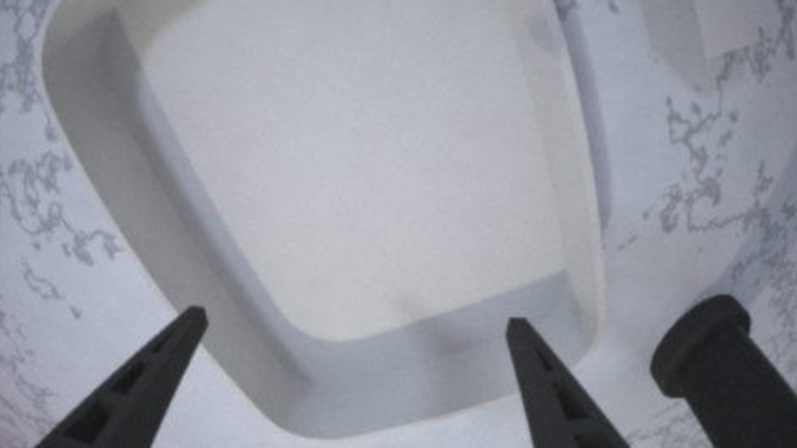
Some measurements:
Operator: Is the tray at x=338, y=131 on the left or right of the gripper as seen in the photo?
Robot: left
Operator: Up or down, going by the wrist camera, to point the end effector at the tray?
Robot: up
Operator: Need the left-right offset of the surface at x=111, y=162 wrt the fingertips. Report lengths in mm. Just the number. Count left as positive.
Robot: 107
Operator: camera to the surface at x=354, y=336 distance pls
Report lengths in mm. Just the number.
Robot: 212
Operator: Give the vertical distance between the gripper's pointing direction and the surface at x=354, y=336 in the hand-mounted camera view. Report lengths in mm. Just the number. Positive means down.
Robot: 79
